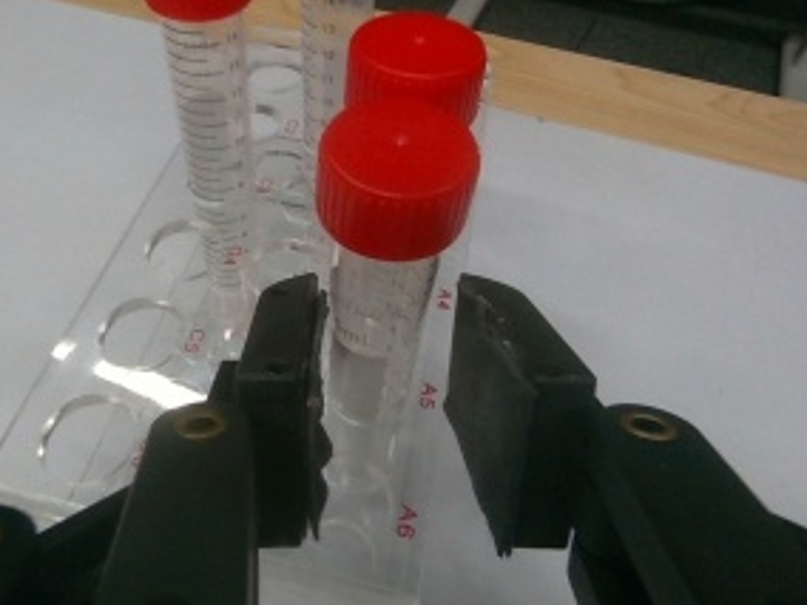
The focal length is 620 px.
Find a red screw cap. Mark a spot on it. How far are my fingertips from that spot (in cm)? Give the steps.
Where the fingertips would meet: at (374, 330), depth: about 11.2 cm
Red screw cap: at (416, 55), depth: about 8.8 cm
Ahead = object depth - fingertip depth = 8.8 - 11.2 = -2.4 cm
Right of the fingertips: about 0.4 cm
Down from the fingertips: about -4.1 cm
Distance = sqrt(ahead^2 + right^2 + down^2) = sqrt((-2.4)^2 + 0.4^2 + (-4.1)^2) = 4.8 cm
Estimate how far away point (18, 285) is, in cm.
22.5
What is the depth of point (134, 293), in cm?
13.7
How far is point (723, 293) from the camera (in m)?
0.226
